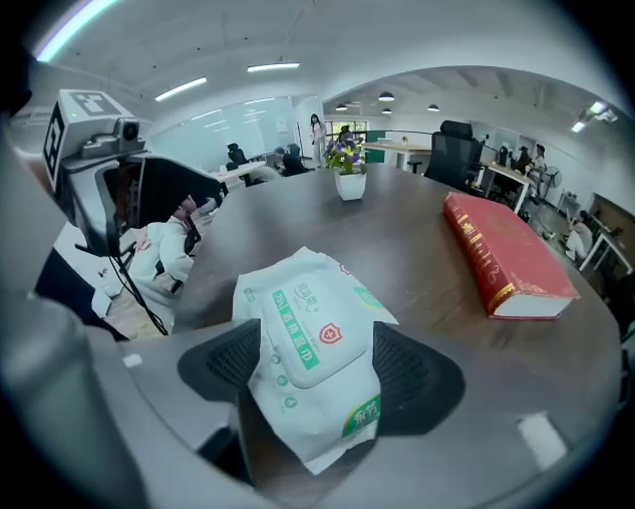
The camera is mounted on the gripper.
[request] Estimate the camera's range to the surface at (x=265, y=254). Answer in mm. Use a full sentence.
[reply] The estimated depth of the surface at (x=265, y=254) from the camera is 252 millimetres.
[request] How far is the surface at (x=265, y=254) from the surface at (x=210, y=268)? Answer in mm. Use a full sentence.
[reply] From the surface at (x=265, y=254) to the surface at (x=210, y=268) it is 107 millimetres.
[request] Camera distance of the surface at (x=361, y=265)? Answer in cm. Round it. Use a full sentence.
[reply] The surface at (x=361, y=265) sits 21 centimetres from the camera.
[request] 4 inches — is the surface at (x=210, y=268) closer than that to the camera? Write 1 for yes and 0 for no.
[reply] 0
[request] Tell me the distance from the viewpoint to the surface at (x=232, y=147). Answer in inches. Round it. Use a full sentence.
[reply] The surface at (x=232, y=147) is at a depth of 101 inches.
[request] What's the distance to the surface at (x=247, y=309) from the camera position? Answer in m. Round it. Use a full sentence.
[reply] The depth of the surface at (x=247, y=309) is 0.14 metres.
